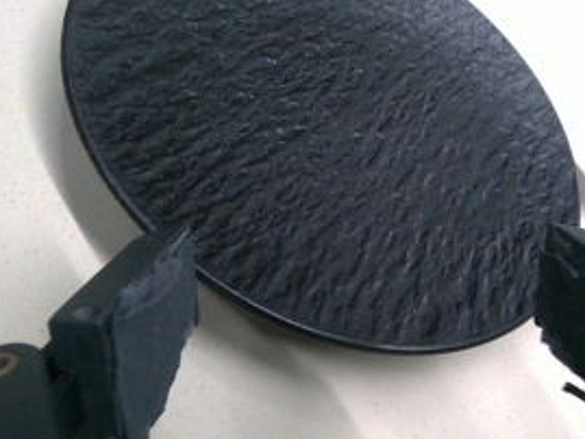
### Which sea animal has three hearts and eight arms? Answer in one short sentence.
An octopus has three hearts and eight arms.

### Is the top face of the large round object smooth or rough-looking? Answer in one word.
Rough

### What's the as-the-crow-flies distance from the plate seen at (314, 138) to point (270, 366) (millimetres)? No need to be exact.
Around 86 millimetres.

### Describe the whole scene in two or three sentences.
A dark, round, plate-like object with a rippled, slate-like face and a thin rim fills much of the view. Two dark gripper fingers reach in from the lower left and the right edge. Behind them is a light surface with soft shadows.

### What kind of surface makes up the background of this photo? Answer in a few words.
A pale, lightly speckled surface

